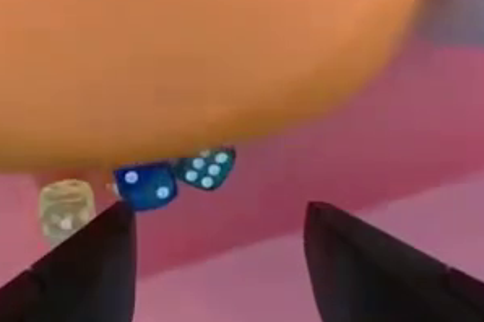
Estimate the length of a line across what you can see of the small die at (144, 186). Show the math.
Physical span: about 1.4 cm
Edges: (119, 192), (175, 181)
Span in the image = sqrt((175 - 119)^2 + (192 - 181)^2) = 57 px
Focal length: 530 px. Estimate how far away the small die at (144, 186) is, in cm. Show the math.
Distance from the camera = focal length * physical span / span in the image = 530 * 1.4 / 57 = 13.0 cm
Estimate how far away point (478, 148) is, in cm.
16.5
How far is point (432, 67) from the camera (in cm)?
15.5
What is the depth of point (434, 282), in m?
0.072
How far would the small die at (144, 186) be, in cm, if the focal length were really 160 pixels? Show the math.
Distance from the camera = focal length * physical span / span in the image = 160 * 1.4 / 57 = 3.9 cm
